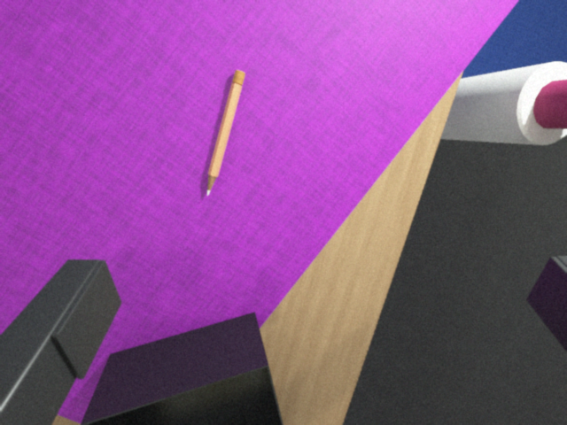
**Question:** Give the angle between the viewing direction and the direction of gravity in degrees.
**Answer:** 19

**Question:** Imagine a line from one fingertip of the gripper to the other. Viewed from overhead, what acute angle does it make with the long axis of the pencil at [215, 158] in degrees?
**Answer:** 72

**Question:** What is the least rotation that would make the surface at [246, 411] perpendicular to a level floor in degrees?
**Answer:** 90

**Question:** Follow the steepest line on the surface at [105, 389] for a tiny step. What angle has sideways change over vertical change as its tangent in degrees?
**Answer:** 0

